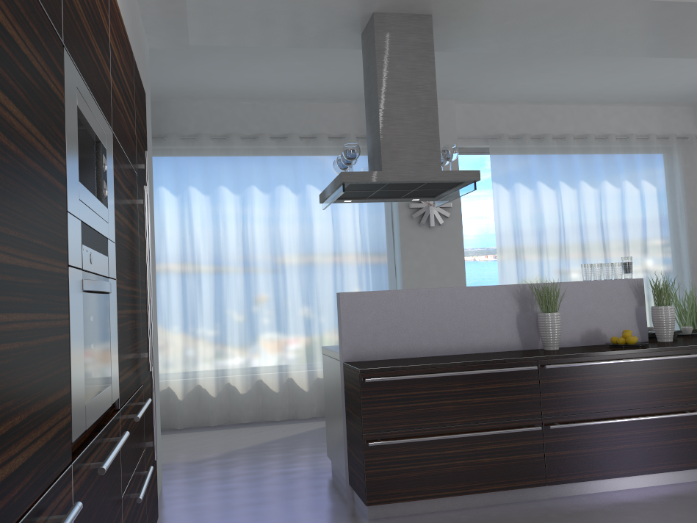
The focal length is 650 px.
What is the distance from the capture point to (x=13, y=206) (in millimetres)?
1121

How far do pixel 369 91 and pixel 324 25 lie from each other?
0.56 meters

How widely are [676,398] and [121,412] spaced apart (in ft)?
11.1

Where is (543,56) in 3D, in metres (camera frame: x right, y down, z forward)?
(1.89, -1.98, 6.31)

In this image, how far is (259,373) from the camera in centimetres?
699

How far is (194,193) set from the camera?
6.96m

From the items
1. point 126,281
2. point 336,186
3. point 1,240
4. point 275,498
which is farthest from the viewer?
point 336,186

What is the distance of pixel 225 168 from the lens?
7.05 meters

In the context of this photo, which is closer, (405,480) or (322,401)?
(405,480)

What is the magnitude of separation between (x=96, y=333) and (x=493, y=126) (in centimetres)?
665

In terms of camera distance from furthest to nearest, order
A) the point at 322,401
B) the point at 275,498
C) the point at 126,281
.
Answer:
1. the point at 322,401
2. the point at 275,498
3. the point at 126,281

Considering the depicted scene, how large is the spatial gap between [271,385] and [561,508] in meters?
3.79

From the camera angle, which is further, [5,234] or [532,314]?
[532,314]

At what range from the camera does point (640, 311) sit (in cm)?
462

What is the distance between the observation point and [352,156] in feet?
14.6

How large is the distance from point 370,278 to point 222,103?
2532 millimetres

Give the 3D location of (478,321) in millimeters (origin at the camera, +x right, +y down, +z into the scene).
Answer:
(869, 400, 4370)

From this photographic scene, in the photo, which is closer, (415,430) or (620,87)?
(415,430)

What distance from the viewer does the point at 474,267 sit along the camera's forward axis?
7.75m

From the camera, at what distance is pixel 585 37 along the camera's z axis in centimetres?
511

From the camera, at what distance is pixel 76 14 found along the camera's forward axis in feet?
5.75

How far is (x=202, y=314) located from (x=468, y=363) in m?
3.79

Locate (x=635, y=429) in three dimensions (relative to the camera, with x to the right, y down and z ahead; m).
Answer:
(1.76, 1.03, 4.03)
